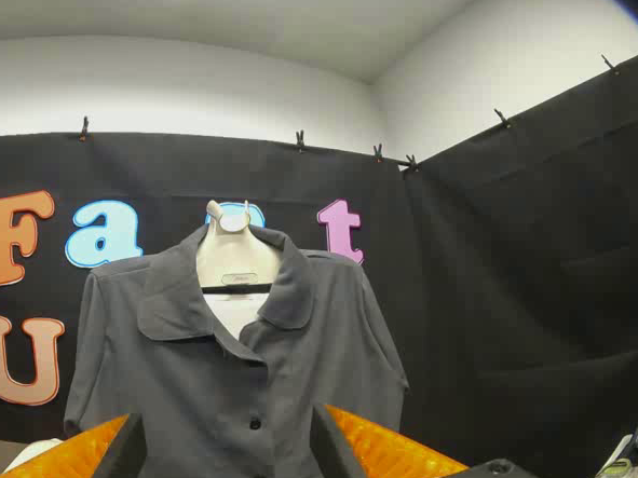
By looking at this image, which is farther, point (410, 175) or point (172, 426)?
point (410, 175)

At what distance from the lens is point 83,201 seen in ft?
3.567

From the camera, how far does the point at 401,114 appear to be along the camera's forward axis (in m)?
2.389

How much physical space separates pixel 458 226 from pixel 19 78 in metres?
2.543

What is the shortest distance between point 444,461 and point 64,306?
123.2 cm

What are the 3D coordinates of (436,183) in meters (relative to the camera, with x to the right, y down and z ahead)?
(0.593, -0.314, 1.671)

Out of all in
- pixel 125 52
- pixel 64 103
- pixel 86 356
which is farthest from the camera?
pixel 125 52

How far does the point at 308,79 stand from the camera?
2369mm

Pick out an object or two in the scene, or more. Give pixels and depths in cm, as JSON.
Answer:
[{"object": "white mannequin torso", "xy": [235, 258], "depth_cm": 54.4}, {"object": "grey shirt", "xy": [225, 429], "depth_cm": 40.3}]

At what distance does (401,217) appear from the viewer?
5.637 ft

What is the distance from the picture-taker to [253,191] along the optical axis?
4.581 feet

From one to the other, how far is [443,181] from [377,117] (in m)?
1.198

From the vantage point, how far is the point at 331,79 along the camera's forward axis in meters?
2.504

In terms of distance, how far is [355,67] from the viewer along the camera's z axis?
2.552 metres

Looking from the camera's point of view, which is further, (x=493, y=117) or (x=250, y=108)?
(x=250, y=108)

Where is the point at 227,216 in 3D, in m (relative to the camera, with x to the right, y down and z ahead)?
(-0.149, -0.044, 0.567)

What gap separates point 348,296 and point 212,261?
9.06 inches

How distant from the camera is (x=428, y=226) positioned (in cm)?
168.6
